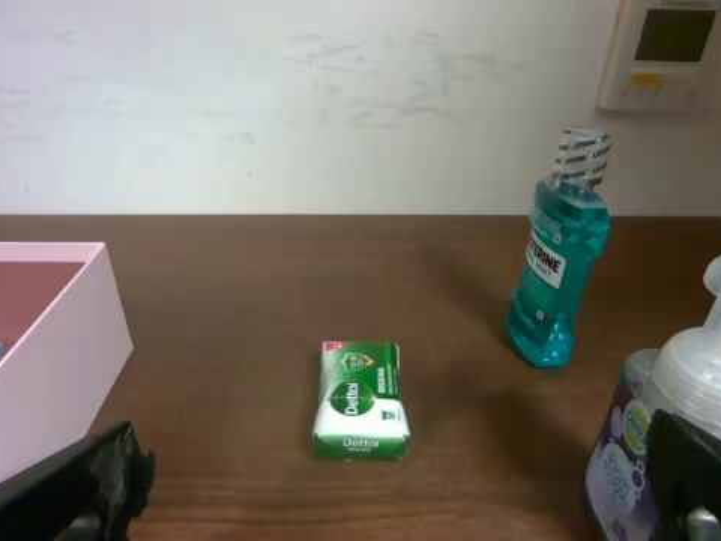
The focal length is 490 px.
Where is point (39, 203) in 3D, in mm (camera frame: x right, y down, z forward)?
(-392, -82, 603)

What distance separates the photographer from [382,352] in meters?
0.339

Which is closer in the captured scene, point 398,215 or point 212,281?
point 212,281

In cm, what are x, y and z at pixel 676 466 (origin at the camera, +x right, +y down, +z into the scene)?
(5.0, 3.1, 7.5)

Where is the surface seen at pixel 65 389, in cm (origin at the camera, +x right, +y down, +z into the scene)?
(-16.6, 6.7, 27.7)

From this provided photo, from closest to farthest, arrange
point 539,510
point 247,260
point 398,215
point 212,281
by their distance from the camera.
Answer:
point 539,510, point 212,281, point 247,260, point 398,215

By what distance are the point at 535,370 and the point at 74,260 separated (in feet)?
1.136

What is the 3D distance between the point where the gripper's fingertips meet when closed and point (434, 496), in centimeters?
20.8

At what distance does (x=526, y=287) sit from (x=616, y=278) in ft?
0.619

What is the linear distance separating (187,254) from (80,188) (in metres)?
0.187

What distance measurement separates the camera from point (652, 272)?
0.520m

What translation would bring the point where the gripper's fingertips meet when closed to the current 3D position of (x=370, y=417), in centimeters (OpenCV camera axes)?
(0.4, 5.3, 19.6)

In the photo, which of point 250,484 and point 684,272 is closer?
point 250,484

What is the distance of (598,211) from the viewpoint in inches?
12.58

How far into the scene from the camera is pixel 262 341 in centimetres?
39.9

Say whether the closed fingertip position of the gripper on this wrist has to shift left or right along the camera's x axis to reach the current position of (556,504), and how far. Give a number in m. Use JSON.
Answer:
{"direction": "right", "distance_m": 0.110}

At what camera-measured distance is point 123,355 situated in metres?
0.370

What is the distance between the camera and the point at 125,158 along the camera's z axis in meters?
0.581

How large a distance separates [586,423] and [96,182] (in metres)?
0.581

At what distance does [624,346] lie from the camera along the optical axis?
0.405 m

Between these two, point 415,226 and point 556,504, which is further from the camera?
point 415,226

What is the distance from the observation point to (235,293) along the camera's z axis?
0.460 meters

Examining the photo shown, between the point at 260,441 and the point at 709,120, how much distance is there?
65.7 centimetres

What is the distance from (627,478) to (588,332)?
21.1cm

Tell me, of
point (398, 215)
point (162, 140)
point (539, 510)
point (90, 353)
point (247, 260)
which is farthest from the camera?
point (398, 215)

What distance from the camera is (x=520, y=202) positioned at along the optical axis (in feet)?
2.097

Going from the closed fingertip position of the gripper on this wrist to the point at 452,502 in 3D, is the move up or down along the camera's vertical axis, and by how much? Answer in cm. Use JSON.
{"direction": "down", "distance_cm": 9.7}
